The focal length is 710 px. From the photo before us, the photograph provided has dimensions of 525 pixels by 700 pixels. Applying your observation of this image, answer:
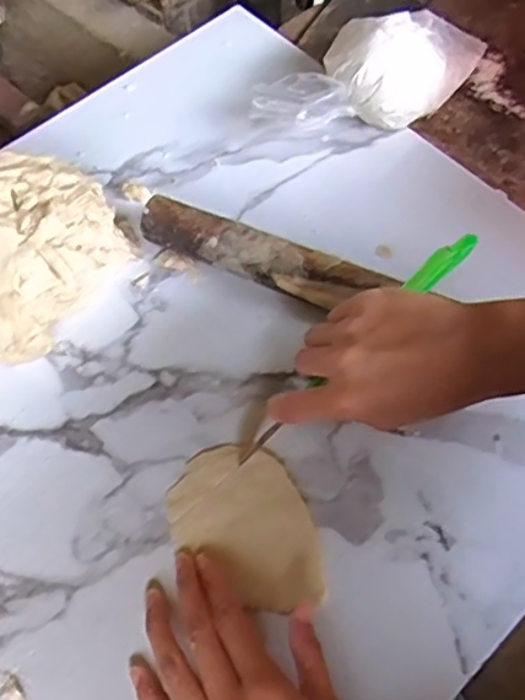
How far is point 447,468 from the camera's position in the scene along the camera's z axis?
44.5 centimetres

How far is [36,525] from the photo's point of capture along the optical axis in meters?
0.434

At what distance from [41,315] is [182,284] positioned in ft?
0.332

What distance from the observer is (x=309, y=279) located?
0.470 metres

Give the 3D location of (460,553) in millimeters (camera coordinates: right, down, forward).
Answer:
(116, 118, 426)

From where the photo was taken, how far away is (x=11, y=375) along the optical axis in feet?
1.576

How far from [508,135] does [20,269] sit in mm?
401

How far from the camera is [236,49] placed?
1.997ft

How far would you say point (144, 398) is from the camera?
46.9 centimetres

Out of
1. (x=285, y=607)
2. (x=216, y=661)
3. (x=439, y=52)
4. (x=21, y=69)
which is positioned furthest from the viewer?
(x=21, y=69)

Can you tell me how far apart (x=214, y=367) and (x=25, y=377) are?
12.7 cm

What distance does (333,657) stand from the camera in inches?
15.60

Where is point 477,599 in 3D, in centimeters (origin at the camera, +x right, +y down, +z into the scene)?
(12.2, 14.1, 41.5)

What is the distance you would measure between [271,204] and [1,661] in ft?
1.153

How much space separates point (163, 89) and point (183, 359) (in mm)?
253

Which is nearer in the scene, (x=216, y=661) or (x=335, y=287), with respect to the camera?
(x=216, y=661)

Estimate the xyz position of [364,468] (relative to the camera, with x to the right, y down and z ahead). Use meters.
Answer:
(0.063, 0.072, 0.444)

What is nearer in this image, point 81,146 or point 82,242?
point 82,242

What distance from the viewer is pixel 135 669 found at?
0.394 meters

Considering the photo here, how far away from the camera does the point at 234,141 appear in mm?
559

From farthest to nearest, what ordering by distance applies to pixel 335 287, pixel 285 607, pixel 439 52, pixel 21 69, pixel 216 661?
pixel 21 69 > pixel 439 52 > pixel 335 287 > pixel 285 607 > pixel 216 661

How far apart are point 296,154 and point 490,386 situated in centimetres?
27.8

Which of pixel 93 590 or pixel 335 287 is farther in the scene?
pixel 335 287
